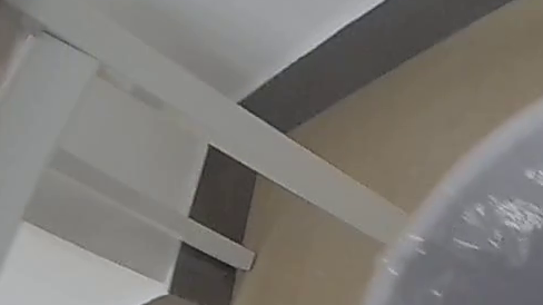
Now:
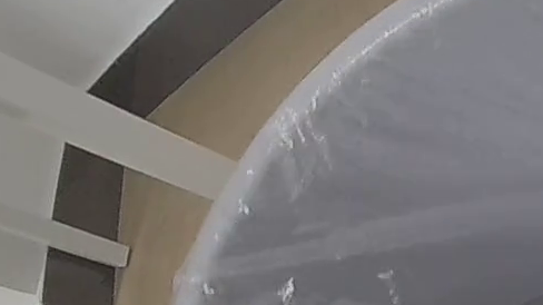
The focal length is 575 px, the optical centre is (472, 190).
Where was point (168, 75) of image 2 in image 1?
[312, 99]
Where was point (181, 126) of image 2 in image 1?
[319, 150]
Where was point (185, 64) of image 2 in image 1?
[329, 91]
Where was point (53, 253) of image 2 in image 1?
[186, 248]
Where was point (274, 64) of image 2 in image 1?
[415, 108]
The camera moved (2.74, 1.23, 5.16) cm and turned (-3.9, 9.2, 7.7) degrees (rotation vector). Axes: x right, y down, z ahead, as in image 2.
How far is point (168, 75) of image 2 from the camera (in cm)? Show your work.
Match in image 1: (312, 99)
Lens distortion: too large to triangulate
Estimated depth ≈ 70.5 cm
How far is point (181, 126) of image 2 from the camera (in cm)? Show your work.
Match in image 1: (319, 150)
Lens distortion: too large to triangulate
Estimated depth ≈ 69.4 cm
